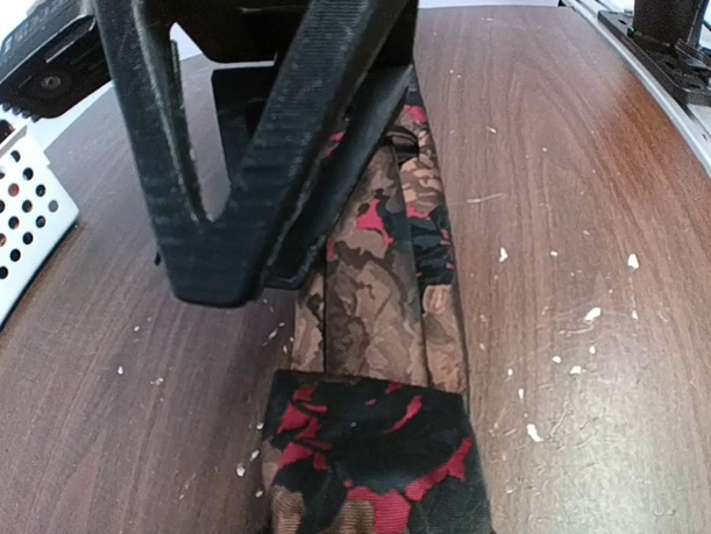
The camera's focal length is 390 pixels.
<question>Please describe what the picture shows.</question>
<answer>A black robotic gripper is positioned over a folded camouflage-patterned fabric item on a brown wood-grain table scattered with small white flakes, with a perforated white container at the left.</answer>
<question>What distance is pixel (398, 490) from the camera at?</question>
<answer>Estimated at 62 millimetres.</answer>
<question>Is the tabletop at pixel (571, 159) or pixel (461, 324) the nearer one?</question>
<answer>The nearer one is pixel (461, 324).</answer>
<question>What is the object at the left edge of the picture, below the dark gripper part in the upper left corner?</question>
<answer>It is a white plastic basket or container with round holes in its side.</answer>
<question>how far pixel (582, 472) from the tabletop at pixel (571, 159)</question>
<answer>They're about 145 millimetres apart.</answer>
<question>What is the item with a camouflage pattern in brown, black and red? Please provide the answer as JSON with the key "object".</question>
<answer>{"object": "folded fabric item"}</answer>
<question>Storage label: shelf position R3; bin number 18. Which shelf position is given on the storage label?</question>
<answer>Shelf position R3.</answer>
